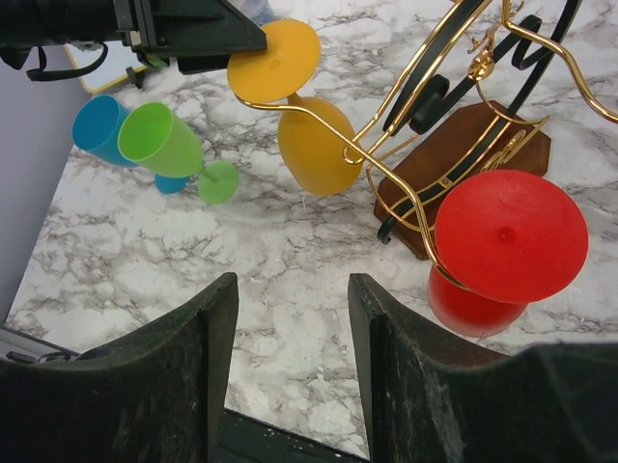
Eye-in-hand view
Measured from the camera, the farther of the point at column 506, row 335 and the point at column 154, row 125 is the point at column 154, row 125.
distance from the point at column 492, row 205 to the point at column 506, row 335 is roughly 277 millimetres
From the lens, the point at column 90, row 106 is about 524 millimetres away.
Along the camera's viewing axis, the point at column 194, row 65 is 329 millimetres out.
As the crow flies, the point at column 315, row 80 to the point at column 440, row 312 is 437 millimetres.
